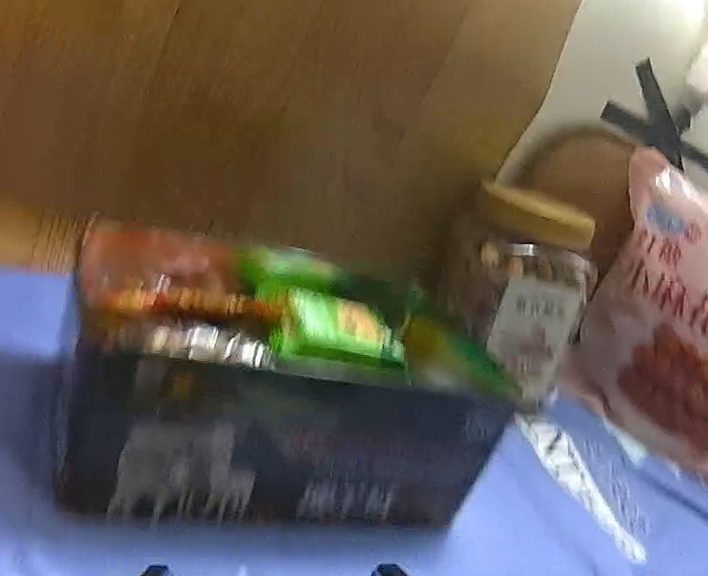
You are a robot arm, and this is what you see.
(1) Depth estimate for the dark box at <265, 439>, please. A rough figure will do. Tell me briefly.
Solution: Depth: 25 cm.
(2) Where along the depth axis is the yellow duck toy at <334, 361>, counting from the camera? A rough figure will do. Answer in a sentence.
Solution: I can't answer that: there isn't a yellow duck toy in the photo.
(3) What's the camera depth reading for pixel <394, 397>? A rough figure will do. Tell me briefly.
Solution: Estimated at 26 cm.
